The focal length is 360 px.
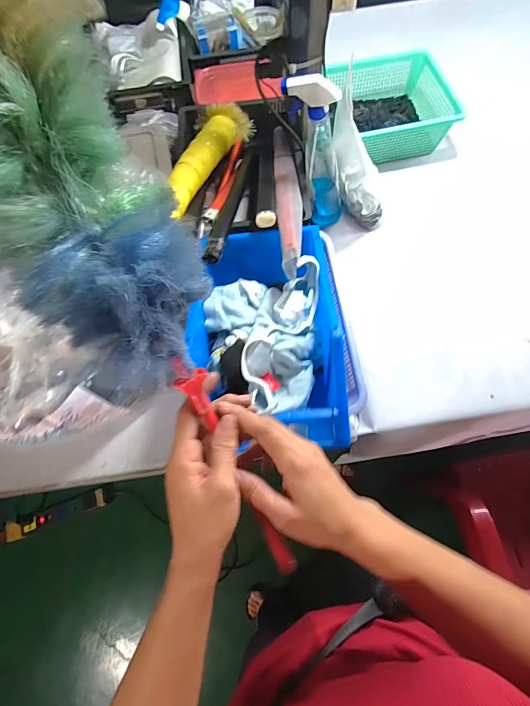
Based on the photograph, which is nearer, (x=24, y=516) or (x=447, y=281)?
(x=447, y=281)

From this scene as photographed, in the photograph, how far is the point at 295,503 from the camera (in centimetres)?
27.2

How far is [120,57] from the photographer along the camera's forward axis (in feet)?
2.91

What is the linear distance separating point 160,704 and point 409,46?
5.400 ft

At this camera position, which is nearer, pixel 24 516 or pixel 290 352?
pixel 290 352

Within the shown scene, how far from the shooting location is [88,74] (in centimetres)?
26.1

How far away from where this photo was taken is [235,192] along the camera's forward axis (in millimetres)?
709

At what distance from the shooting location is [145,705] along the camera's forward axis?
0.819 feet

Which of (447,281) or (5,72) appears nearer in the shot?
(5,72)

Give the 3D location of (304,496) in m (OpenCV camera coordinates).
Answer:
(0.030, 0.109, 0.271)

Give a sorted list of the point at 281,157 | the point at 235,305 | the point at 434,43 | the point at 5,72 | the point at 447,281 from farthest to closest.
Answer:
the point at 434,43, the point at 447,281, the point at 281,157, the point at 235,305, the point at 5,72

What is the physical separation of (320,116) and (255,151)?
0.25m

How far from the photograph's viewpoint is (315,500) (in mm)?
271

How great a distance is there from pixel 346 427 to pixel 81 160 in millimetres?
385

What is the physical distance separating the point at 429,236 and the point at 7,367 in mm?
917

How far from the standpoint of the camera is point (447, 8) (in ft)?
3.69

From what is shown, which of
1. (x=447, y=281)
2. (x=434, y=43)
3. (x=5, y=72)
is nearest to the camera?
(x=5, y=72)

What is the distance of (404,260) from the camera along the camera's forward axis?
0.89 meters

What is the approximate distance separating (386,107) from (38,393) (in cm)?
96.8

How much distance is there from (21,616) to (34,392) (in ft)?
4.39

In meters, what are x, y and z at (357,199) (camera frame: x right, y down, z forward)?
(0.189, -0.313, 0.729)

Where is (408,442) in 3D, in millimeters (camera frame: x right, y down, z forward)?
(326, 204, 811)

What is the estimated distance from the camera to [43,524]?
4.155ft
